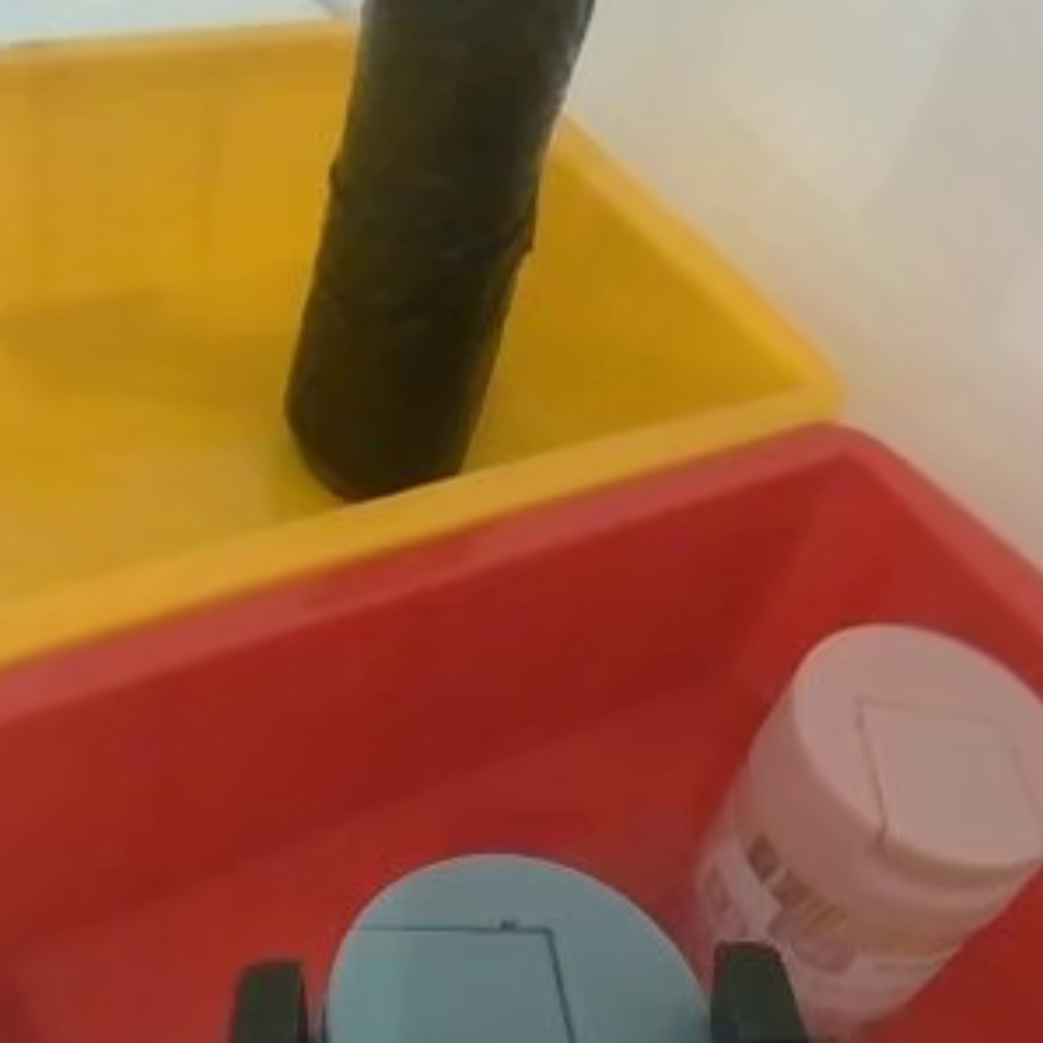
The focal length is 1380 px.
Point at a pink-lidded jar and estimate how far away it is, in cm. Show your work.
Pixel: (904, 785)
Edge pixels: (764, 726), (989, 921)
Apparent span = sqrt((989 - 764)^2 + (921 - 726)^2) = 298 px
Real span: about 4.6 cm
Depth = focal length * real span / apparent span = 1380 * 4.6 / 298 = 21.3 cm
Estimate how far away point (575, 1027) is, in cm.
17.3
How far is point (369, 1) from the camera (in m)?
0.26
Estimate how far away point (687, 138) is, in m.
0.40
